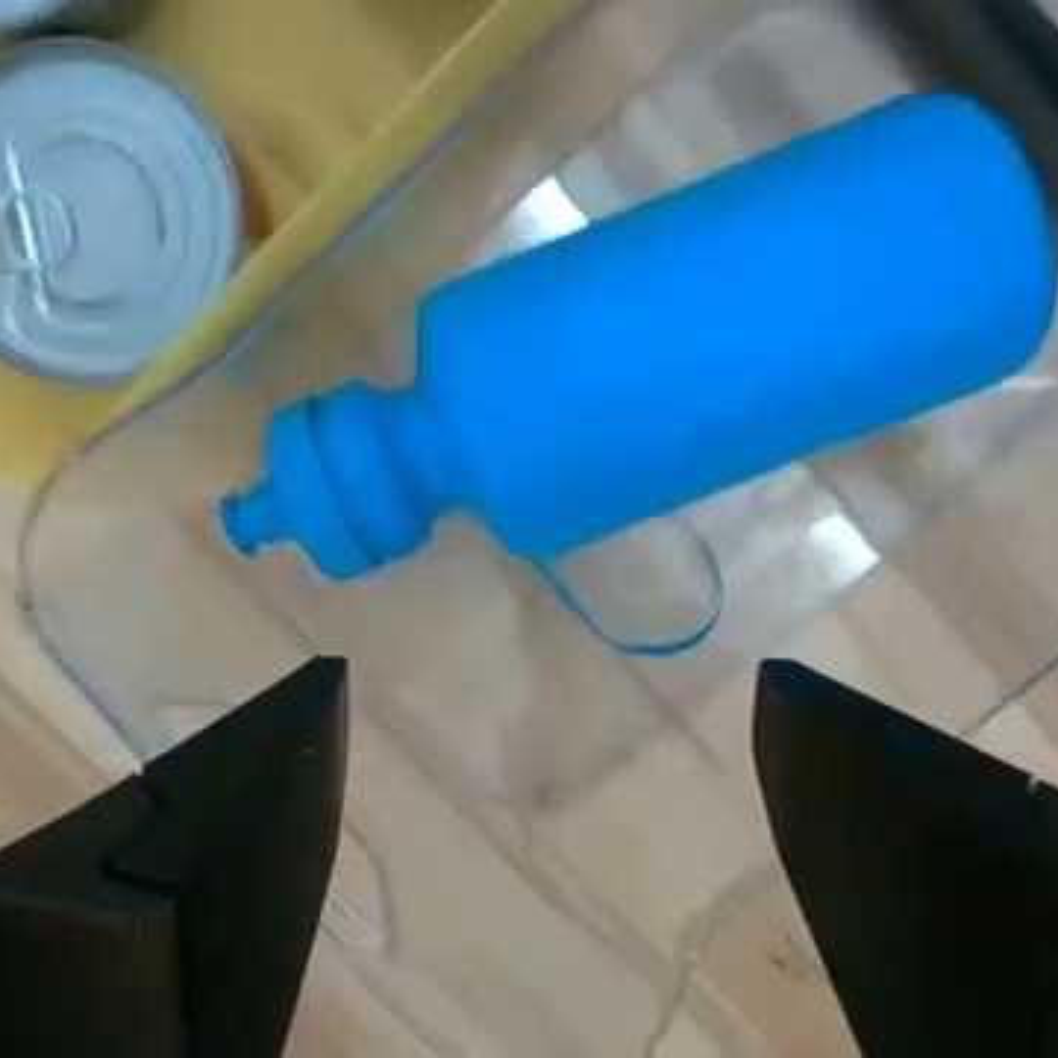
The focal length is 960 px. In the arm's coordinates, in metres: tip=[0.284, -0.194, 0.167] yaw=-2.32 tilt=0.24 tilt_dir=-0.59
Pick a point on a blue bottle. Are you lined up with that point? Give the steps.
Blue bottle: at (818, 295)
Going straight down, the gripper lands at: (527, 548)
Gap right in the image ≈ 0.062 m
Gap up in the image ≈ 0.058 m
Image right, in the arm's axes = (cos(yaw), sin(yaw)) = (cos(-2.32), sin(-2.32)) = (-0.681, -0.732)
Image up, in the arm's axes = (-sin(yaw), cos(yaw)) = (0.732, -0.681)
Move = gap right × image right + gap up × image up = 0.062 × (-0.681, -0.732) + 0.058 × (0.732, -0.681) = (0.000, -0.085) m
Target = tip + move = (0.284, -0.194) + (0.000, -0.085) = (0.284, -0.279) m
Distance to move = √(0.000² + (-0.085)²) = 0.085 m
Lined up (within 0.02 m)? 0.085 ≥ 0.02, so no
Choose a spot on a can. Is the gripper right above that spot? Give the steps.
Can: at (80, 180)
Going straight down, the gripper lands at: (527, 548)
Gap right in the image ≈ -0.118 m
Gap up in the image ≈ 0.093 m
Image right, in the arm's axes = (cos(yaw), sin(yaw)) = (cos(-2.32), sin(-2.32)) = (-0.681, -0.732)
Image up, in the arm's axes = (-sin(yaw), cos(yaw)) = (0.732, -0.681)
Move = gap right × image right + gap up × image up = -0.118 × (-0.681, -0.732) + 0.093 × (0.732, -0.681) = (0.148, 0.023) m
Target = tip + move = (0.284, -0.194) + (0.148, 0.023) = (0.432, -0.171) m
Distance to move = √(0.148² + 0.023²) = 0.150 m
Lined up (within 0.02 m)? 0.150 ≥ 0.02, so no
